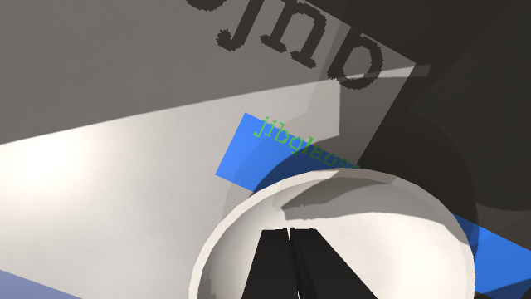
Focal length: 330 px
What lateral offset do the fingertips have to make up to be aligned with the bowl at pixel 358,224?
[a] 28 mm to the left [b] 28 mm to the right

b

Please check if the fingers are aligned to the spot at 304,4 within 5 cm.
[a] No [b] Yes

a

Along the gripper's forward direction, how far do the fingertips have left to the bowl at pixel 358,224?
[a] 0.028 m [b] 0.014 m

b

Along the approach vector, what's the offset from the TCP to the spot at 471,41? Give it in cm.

1.6 cm.

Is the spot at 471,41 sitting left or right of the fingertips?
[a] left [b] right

b

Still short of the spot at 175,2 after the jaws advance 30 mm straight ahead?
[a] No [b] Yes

a

